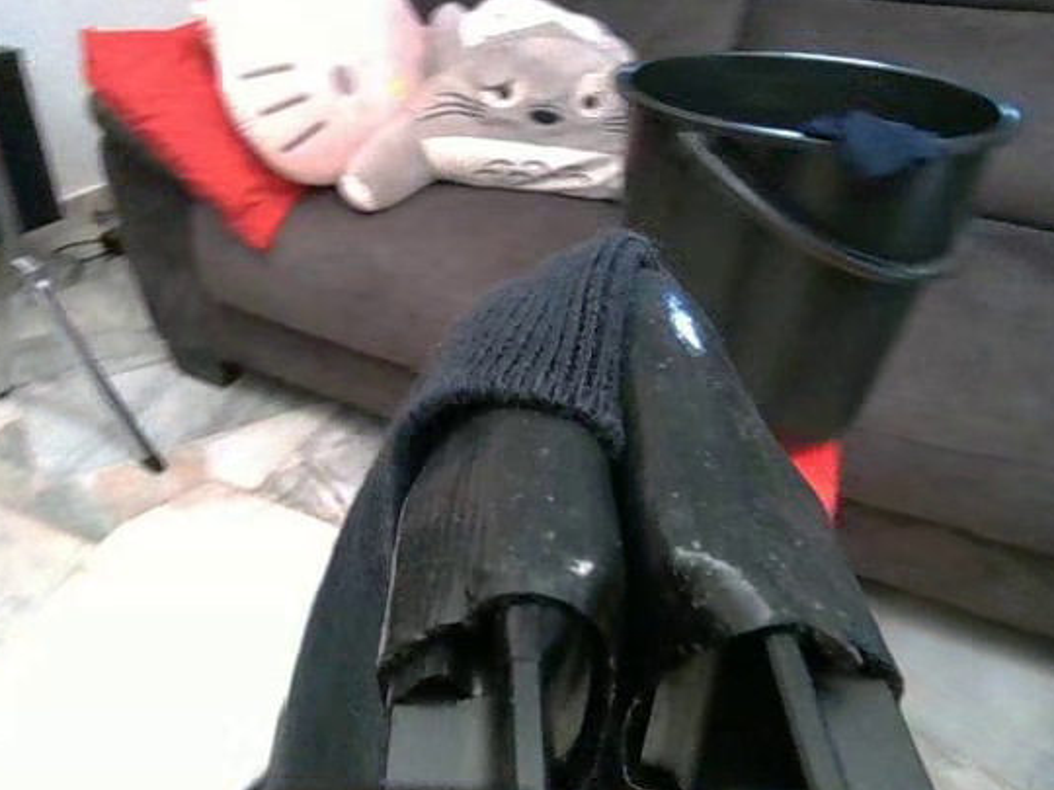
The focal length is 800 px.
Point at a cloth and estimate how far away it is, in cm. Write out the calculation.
Position in the image: (141, 75)
Edges: (120, 32), (294, 206)
Span in pixels = √((294 - 120)² + (206 - 32)²) = 246 px
True span ≈ 33.4 cm
Distance = focal length × true span / span in pixels = 800 × 33.4 / 246 = 108.6 cm
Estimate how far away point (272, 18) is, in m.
1.054
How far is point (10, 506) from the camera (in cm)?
122.8
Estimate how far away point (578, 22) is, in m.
1.208
